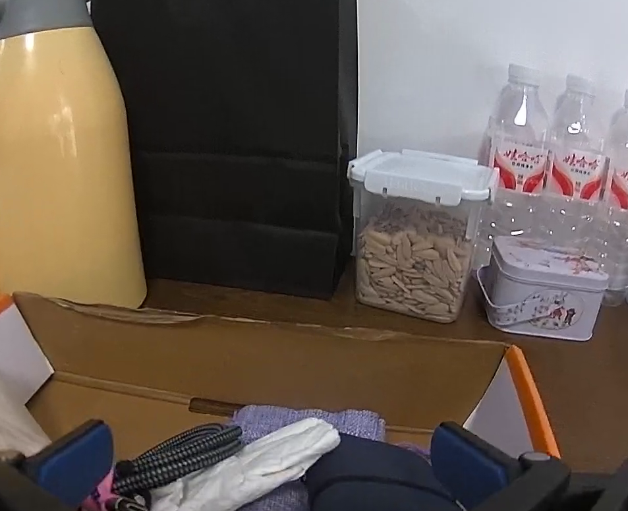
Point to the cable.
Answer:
[178, 450]

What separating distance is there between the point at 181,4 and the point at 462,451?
429mm

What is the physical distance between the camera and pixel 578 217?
0.439 meters

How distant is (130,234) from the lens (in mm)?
401

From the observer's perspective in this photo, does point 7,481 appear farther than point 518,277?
No

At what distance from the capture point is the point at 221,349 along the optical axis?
286mm

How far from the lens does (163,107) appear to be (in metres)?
0.435

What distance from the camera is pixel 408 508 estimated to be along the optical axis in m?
0.160

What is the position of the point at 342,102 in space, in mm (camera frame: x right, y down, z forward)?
(25, -127, 393)

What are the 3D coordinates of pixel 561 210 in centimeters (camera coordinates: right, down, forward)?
(24.5, -5.0, 44.2)

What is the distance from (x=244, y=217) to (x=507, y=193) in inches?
9.95

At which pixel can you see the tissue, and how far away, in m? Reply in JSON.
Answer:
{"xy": [247, 477], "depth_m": 0.167}

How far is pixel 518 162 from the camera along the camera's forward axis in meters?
0.437

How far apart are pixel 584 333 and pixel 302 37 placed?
354 mm

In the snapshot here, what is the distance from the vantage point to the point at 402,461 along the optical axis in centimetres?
19.6

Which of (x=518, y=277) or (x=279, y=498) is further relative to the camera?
(x=518, y=277)

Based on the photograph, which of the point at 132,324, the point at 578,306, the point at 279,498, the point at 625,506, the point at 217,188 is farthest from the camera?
the point at 217,188

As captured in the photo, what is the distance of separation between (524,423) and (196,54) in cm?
38.7

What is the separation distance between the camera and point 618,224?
0.429m

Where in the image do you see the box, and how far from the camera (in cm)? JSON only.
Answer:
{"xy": [273, 355], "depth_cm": 28.2}
